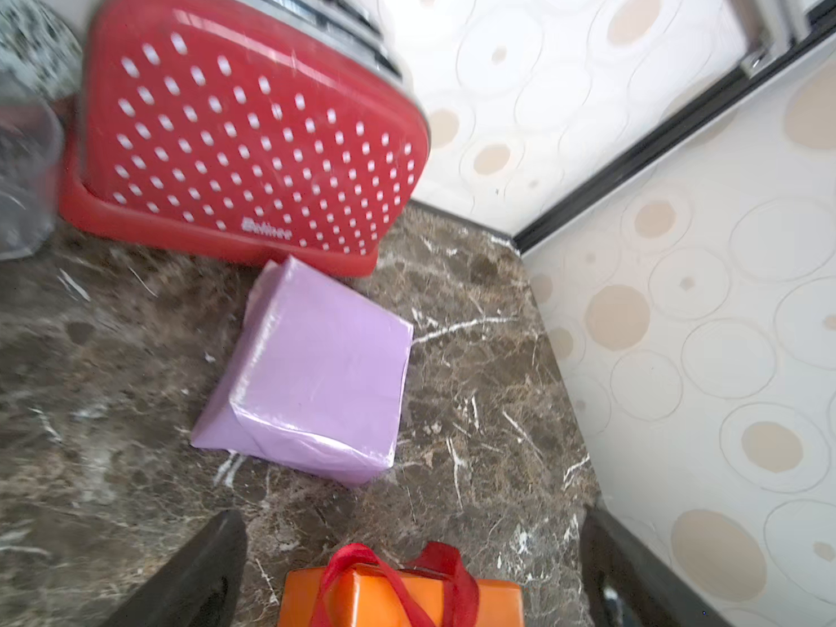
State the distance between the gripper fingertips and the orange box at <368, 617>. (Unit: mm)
149 millimetres
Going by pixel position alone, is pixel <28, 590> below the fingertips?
yes
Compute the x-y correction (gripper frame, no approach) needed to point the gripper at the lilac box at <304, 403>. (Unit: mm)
left by 75 millimetres, down by 83 millimetres
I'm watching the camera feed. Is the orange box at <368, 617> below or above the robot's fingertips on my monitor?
below
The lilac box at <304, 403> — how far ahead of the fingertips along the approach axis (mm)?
150 millimetres
